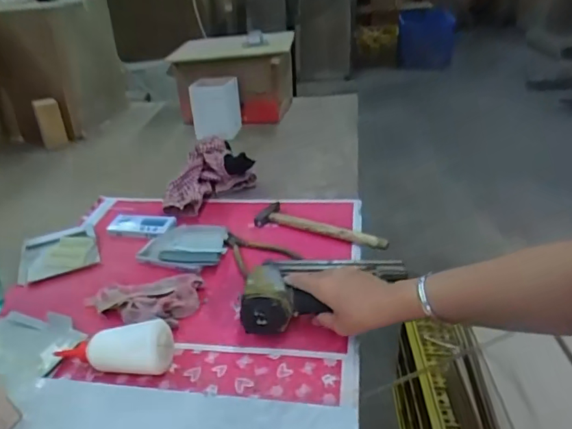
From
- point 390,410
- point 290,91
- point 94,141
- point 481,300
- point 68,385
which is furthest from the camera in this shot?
point 290,91

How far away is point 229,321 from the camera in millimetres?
669

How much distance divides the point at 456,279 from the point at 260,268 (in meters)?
0.27

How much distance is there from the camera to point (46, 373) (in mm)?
610

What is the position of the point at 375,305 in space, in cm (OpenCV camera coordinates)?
(10.1, 10.4, 55.6)

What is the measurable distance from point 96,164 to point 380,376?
1.02 metres

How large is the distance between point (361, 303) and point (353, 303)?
11 millimetres

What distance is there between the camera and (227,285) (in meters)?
0.75

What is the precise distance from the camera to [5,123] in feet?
4.64

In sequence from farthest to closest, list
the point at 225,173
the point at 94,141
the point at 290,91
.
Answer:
the point at 290,91
the point at 94,141
the point at 225,173

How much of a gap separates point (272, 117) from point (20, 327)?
1.10m

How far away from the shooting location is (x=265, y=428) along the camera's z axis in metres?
0.51

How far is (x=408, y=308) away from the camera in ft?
1.78

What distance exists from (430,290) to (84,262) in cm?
57.7

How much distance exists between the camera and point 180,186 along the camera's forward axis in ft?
3.30

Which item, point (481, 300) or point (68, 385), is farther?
point (68, 385)

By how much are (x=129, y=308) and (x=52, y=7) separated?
1.03 metres

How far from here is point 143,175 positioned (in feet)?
4.71

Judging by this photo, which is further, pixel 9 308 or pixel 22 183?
pixel 22 183

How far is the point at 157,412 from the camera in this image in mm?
523

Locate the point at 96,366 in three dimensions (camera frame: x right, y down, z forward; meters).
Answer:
(-0.237, 0.190, 0.584)

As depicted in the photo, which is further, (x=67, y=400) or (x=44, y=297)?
(x=44, y=297)

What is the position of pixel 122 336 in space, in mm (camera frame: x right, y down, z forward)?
(-205, 152, 586)
